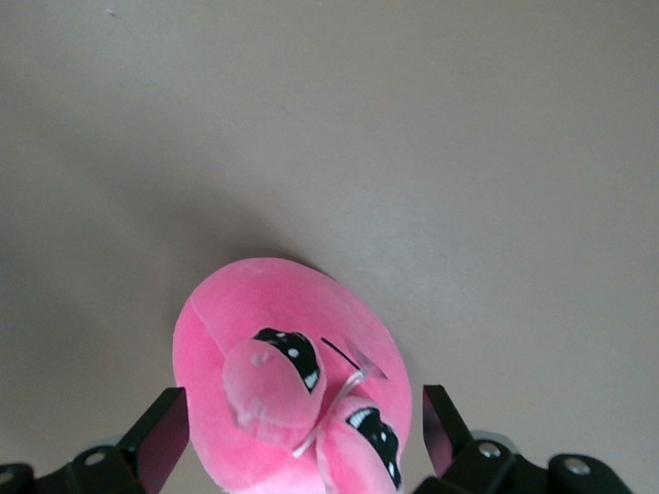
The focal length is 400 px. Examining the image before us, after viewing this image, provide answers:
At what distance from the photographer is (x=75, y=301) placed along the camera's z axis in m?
0.347

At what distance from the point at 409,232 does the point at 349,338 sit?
0.139 meters

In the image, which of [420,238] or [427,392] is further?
[420,238]

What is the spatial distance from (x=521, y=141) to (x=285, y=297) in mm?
254

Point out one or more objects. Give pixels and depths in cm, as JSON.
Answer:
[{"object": "toy", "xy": [299, 361], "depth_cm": 18.6}]

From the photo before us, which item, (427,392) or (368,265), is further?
(368,265)

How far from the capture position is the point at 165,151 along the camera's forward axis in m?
0.343

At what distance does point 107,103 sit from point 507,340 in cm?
40.7

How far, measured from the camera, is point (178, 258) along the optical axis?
0.347 metres

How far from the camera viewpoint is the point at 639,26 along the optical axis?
0.343 meters

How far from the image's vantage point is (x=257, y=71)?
34.1cm

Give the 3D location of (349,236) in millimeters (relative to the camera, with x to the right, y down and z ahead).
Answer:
(15, -11, 349)

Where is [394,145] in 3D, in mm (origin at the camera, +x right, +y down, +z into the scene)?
(55, -90, 346)

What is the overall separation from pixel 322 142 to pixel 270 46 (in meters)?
0.093

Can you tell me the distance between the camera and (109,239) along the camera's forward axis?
0.345 m

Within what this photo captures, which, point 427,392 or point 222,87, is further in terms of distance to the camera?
point 222,87

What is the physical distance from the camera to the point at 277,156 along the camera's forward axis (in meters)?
0.345

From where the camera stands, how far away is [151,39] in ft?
1.109
